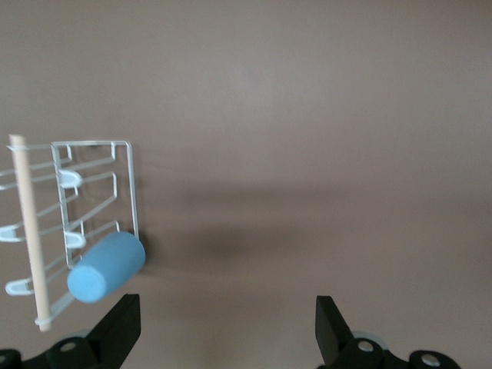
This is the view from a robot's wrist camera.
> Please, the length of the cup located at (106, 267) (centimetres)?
13.8
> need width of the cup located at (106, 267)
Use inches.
2.9
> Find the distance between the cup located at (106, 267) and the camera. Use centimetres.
41.8
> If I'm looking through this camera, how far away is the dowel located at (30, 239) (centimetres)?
36.3
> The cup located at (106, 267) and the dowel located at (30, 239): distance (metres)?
0.100
